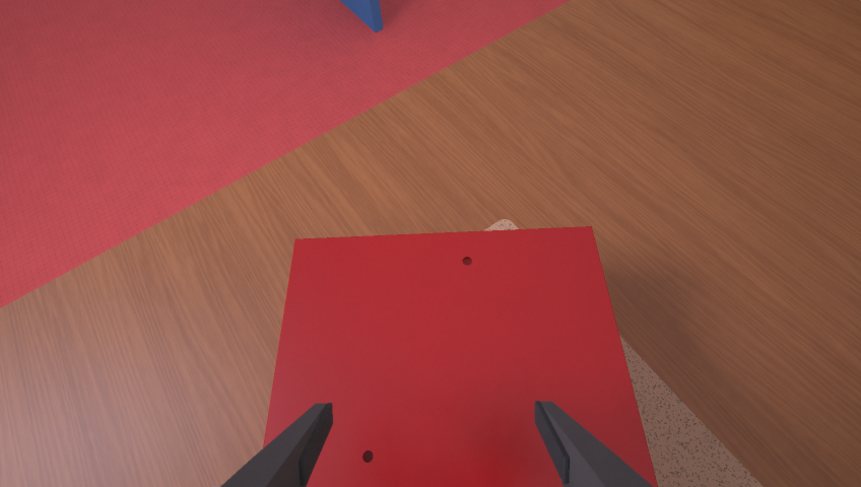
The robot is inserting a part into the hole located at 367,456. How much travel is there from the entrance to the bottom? 0.5 cm
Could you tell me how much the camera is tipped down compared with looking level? 63°
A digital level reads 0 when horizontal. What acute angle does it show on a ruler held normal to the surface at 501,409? 90°
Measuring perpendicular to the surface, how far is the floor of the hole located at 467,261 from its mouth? 0.3 cm
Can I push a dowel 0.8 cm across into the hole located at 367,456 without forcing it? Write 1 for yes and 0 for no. 0
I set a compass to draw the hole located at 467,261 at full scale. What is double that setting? 0.6 cm
